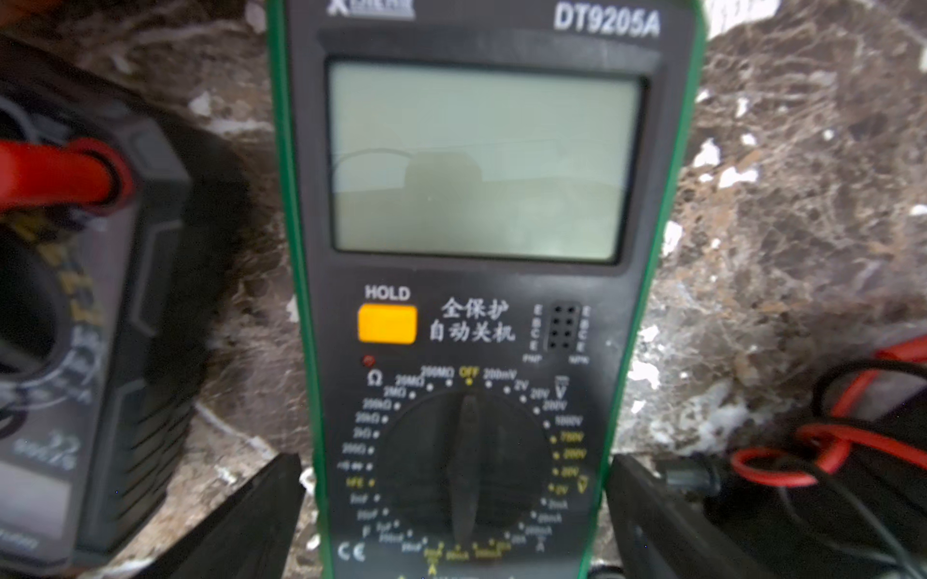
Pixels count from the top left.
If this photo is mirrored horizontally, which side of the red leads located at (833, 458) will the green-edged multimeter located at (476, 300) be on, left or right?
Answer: right
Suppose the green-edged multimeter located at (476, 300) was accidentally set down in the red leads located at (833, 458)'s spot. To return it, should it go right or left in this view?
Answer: left
